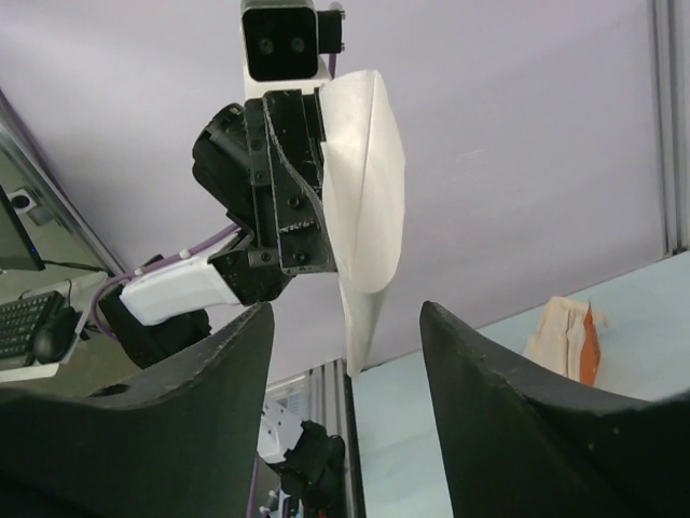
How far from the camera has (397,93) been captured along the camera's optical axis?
70.2cm

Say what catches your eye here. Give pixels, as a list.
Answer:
- filter (367, 194)

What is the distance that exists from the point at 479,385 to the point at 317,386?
0.860 m

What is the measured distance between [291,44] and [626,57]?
703 mm

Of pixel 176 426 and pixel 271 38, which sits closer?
pixel 176 426

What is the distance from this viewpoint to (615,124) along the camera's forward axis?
0.747 m

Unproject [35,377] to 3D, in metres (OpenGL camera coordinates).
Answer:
(-0.516, -0.189, -0.683)

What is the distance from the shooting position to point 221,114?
1.032ft

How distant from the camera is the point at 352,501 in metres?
0.646

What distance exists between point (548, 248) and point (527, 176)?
0.168 meters

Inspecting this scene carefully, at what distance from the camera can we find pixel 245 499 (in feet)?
0.354

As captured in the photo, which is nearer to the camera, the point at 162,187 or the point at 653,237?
the point at 162,187

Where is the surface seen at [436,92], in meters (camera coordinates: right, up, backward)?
(0.145, 0.284, -0.705)

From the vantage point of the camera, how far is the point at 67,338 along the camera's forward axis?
0.715 metres

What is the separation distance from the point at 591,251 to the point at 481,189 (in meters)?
0.289

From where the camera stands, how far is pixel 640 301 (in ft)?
2.459

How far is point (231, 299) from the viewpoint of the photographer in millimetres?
400
